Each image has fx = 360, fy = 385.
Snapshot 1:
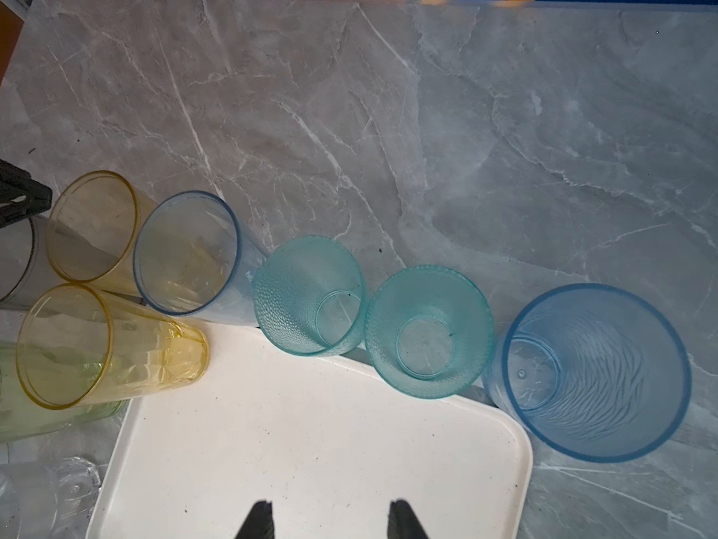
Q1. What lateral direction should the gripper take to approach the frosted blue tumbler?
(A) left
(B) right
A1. B

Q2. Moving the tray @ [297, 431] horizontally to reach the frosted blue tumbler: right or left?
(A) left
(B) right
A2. B

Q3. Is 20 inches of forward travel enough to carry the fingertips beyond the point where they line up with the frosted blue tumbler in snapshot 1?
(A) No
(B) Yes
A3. B

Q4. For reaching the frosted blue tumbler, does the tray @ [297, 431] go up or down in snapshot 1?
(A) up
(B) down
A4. A

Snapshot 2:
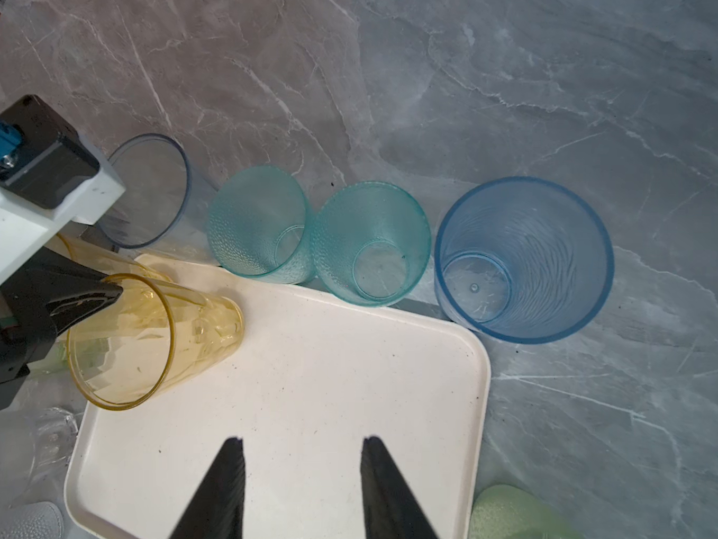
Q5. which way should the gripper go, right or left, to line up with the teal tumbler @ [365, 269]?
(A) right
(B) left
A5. A

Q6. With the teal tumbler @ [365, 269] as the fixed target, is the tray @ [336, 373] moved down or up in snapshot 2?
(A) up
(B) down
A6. A

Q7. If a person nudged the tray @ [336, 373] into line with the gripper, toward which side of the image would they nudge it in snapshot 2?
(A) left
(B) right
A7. A

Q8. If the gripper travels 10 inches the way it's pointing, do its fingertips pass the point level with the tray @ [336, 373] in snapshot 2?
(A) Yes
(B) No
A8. A

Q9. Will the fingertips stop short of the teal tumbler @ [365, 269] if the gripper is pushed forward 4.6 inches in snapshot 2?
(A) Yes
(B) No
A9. A

